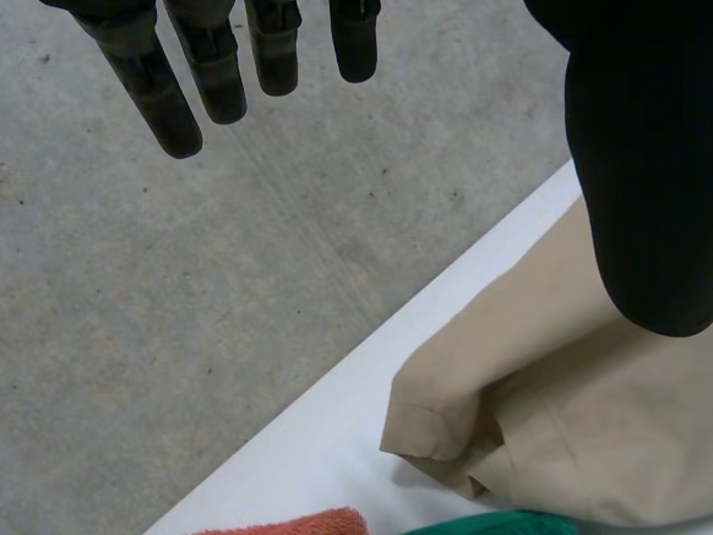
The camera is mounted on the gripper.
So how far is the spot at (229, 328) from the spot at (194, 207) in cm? 15.6
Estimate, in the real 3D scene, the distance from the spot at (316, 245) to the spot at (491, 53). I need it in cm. 41.9
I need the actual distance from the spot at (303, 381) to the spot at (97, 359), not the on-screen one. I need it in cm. 24.4
